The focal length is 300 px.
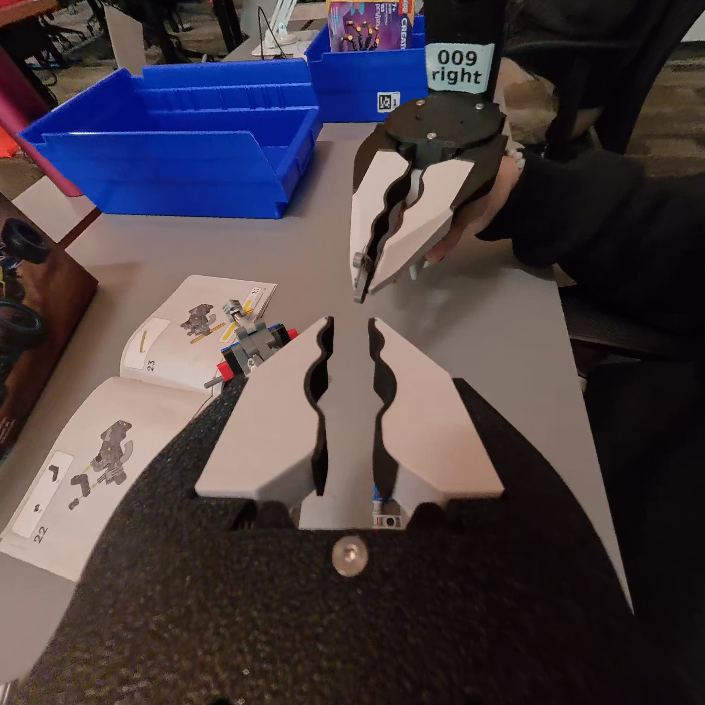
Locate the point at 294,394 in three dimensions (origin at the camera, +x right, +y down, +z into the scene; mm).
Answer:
(-17, 13, 89)

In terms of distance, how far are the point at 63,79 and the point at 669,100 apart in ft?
17.728

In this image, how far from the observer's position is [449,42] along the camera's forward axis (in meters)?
0.174

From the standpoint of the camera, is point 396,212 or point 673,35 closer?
point 396,212

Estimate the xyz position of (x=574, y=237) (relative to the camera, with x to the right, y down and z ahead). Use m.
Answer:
(0.183, -0.095, 0.244)

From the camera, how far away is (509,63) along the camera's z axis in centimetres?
74.8

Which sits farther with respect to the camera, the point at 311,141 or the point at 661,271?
the point at 311,141

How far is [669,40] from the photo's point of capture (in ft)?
2.226

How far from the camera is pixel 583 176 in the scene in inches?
9.11

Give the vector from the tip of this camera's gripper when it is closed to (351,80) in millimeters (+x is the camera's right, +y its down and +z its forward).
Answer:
(-2, -459, 363)

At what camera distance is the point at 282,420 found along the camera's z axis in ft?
0.264

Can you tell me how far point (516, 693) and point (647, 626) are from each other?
21.5cm

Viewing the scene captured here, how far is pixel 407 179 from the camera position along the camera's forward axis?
0.185 m

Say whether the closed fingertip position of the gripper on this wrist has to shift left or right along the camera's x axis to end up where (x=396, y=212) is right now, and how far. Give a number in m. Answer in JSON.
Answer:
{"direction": "right", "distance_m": 0.031}

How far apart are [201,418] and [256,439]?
0.061 feet

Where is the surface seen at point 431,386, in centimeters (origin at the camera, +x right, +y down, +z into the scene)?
(2.5, 1.1, 9.3)

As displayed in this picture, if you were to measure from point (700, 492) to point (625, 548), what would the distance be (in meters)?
0.053

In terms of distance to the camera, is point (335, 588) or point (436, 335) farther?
point (436, 335)

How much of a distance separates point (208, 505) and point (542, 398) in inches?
9.63

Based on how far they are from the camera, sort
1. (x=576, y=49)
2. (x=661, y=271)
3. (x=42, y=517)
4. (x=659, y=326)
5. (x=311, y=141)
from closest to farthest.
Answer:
(x=42, y=517) → (x=661, y=271) → (x=659, y=326) → (x=311, y=141) → (x=576, y=49)

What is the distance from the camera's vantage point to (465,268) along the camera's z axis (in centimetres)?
31.0

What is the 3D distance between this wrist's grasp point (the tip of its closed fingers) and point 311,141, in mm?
387

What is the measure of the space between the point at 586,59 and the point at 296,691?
1114 millimetres

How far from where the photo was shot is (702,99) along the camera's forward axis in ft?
6.567

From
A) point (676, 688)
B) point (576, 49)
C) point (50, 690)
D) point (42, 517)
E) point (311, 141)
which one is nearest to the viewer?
point (50, 690)

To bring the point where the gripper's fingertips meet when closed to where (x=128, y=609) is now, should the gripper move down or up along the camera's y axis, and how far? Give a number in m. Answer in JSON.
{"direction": "down", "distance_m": 0.054}

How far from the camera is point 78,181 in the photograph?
1.220ft
